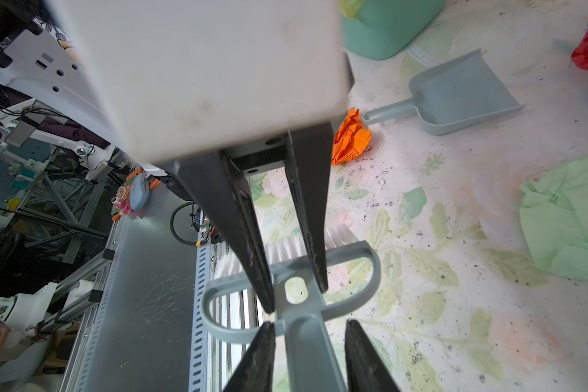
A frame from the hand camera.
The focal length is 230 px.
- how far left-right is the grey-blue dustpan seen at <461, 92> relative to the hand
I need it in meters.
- Right 0.230 meters.
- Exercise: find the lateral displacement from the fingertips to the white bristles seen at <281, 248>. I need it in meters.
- Left 0.017 meters.
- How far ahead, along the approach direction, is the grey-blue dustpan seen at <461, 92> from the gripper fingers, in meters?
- 0.306 meters.
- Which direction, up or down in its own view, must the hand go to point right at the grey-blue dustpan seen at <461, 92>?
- Up.
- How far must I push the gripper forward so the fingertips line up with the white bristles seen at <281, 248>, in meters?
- 0.067 meters.
